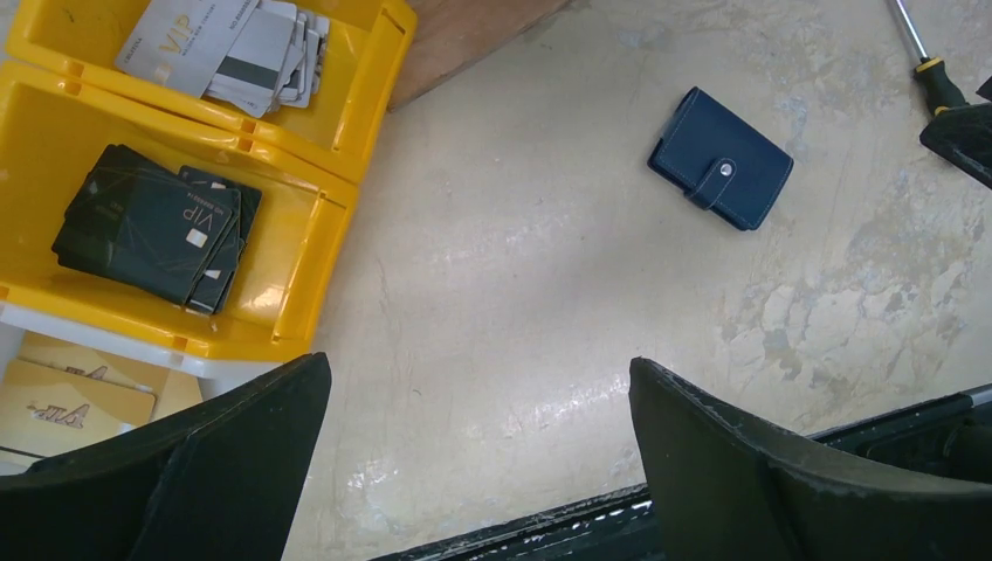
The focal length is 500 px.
distance from fingertips to the card holder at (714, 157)	32.9 cm
axial distance tip to the yellow bin at (63, 117)	17.7 cm
